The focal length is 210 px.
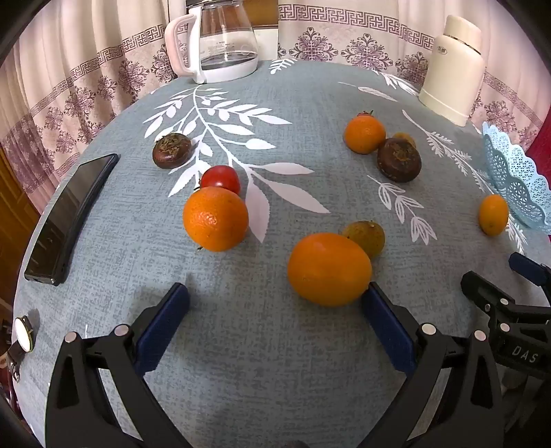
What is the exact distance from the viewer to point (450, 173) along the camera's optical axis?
172 millimetres

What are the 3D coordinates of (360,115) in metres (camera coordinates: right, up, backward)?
(0.090, 0.114, -0.186)

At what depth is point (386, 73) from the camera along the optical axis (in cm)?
41.8

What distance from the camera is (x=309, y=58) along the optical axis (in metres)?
0.445

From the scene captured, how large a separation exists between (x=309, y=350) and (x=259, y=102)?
27.8 cm

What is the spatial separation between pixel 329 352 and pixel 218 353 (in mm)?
56

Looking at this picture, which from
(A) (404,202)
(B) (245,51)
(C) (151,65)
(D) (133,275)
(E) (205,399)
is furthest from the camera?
(C) (151,65)

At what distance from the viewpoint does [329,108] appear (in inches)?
9.35

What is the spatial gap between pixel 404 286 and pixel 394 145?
0.390 feet

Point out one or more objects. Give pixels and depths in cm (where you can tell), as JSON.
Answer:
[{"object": "large orange", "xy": [329, 268], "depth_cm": 8.8}, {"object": "glass kettle", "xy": [220, 41]}, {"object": "dark brown fruit", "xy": [172, 150], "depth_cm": 16.7}, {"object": "watch", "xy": [22, 334]}, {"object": "phone", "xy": [69, 217]}, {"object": "brownish-yellow small fruit", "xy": [364, 237], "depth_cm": 11.0}]

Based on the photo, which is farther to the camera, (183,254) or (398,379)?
(183,254)

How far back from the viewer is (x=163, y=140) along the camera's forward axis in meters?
0.171

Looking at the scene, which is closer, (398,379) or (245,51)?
(398,379)

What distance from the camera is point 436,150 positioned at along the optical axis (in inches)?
7.73

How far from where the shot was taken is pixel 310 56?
1.434ft

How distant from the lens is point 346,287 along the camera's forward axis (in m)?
0.087

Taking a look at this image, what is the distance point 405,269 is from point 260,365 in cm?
10.4

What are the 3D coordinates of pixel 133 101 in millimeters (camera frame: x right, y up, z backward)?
(-476, 422, -508)
